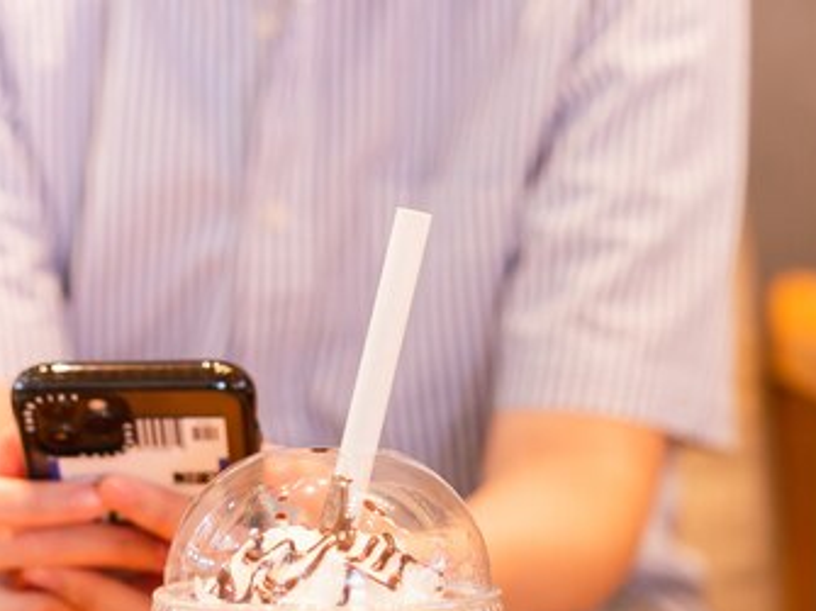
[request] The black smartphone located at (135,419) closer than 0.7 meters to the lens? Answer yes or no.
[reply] no
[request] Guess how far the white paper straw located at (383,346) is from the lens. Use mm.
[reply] 857 millimeters
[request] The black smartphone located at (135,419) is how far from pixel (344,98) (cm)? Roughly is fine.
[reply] 32 centimeters
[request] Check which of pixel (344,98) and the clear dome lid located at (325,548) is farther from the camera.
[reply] pixel (344,98)
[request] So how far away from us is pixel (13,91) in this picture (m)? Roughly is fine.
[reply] 1.29 meters
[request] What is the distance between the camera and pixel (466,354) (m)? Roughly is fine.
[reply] 1.31 meters
